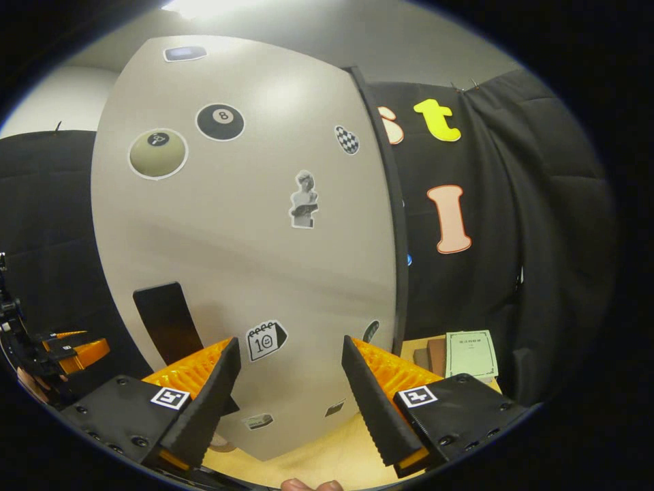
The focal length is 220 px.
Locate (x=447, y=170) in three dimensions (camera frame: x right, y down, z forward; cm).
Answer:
(52.7, -35.4, 77.9)

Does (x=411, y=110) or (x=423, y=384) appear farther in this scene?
(x=411, y=110)

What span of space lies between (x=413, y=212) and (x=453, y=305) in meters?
0.484

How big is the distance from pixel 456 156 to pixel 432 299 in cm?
70.4

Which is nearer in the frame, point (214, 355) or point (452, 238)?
point (214, 355)

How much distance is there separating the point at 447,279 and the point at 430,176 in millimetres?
473

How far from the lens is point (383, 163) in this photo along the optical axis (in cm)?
31.8

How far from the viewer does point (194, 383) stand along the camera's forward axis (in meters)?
0.068

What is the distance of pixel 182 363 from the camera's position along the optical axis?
8.3 cm

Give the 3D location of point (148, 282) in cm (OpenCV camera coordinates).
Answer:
(-10.7, 2.6, 9.8)

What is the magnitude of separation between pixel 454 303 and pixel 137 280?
101.4cm

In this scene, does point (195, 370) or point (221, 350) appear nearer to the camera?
point (195, 370)

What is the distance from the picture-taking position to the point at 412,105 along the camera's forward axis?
0.765 meters

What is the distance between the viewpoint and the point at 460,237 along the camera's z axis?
0.790 m

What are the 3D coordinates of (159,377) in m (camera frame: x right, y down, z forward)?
(-0.078, 0.074, 0.063)

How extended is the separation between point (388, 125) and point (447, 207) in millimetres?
450

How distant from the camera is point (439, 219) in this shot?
2.618 ft

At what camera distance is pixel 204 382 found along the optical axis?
7.1 cm

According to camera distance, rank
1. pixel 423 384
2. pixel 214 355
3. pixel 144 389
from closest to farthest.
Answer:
pixel 144 389, pixel 423 384, pixel 214 355

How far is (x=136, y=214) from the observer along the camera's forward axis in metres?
0.092

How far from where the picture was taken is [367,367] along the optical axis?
0.100 metres

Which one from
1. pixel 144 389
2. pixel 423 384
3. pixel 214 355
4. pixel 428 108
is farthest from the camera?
pixel 428 108
